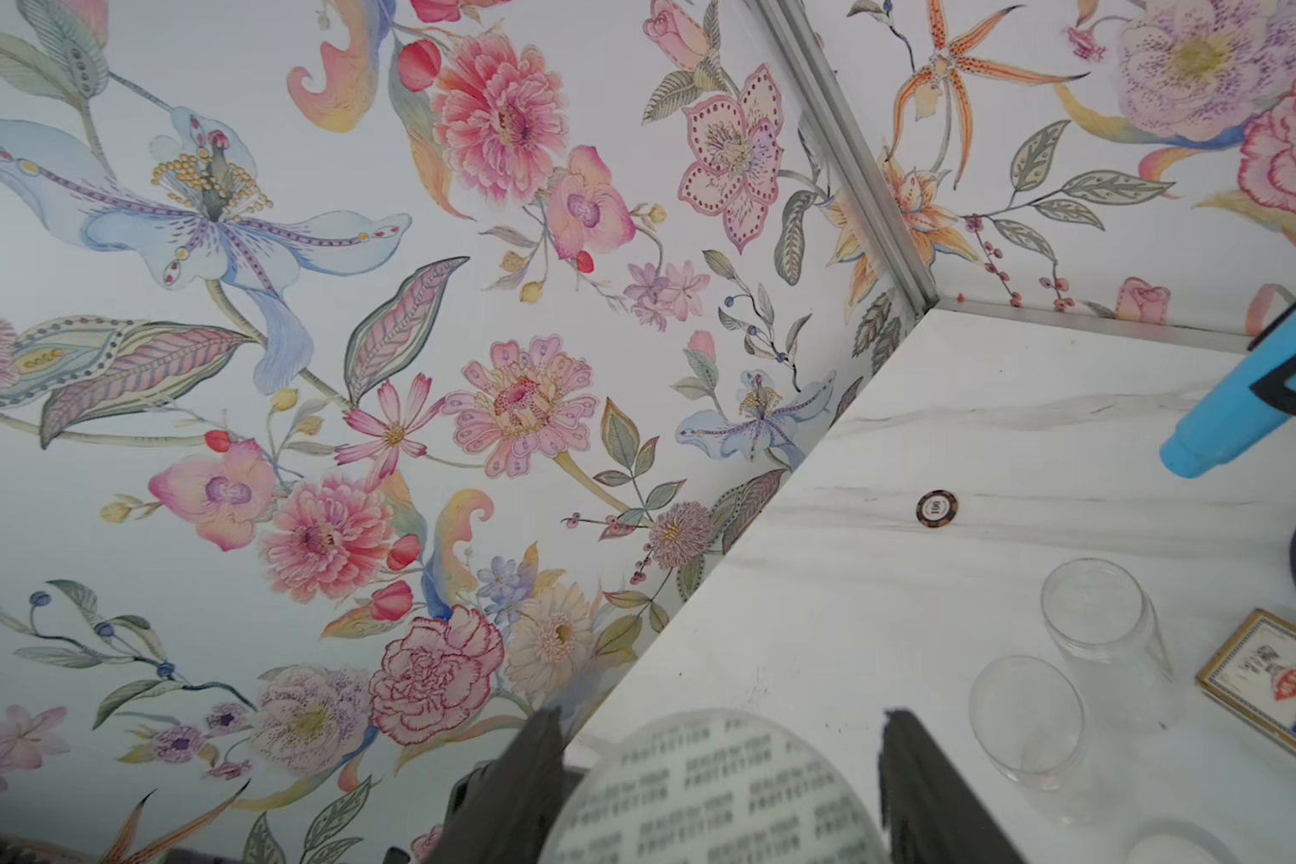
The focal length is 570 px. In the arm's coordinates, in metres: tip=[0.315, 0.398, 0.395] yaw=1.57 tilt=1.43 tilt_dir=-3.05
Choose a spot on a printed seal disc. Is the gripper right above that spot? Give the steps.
Printed seal disc: pixel (711, 832)
Going straight down, the gripper lands at: (725, 755)
Offset right in the picture: about 0.003 m
Offset up in the picture: about -0.014 m
Picture right, in the arm's axes = (cos(yaw), sin(yaw)) = (cos(1.57), sin(1.57)) = (0.001, 1.000)
Picture up, in the arm's axes = (-sin(yaw), cos(yaw)) = (-1.000, 0.001)
Move = offset right * picture right + offset up * picture up = 0.003 * (0.001, 1.000) + (-0.014) * (-1.000, 0.001) = (0.014, 0.003) m
Target = tip + move = (0.315, 0.398) + (0.014, 0.003) = (0.329, 0.401) m
Distance to move = sqrt(0.014^2 + 0.003^2) = 0.014 m
Lined up (within 0.02 m)? 0.014 < 0.02, so yes
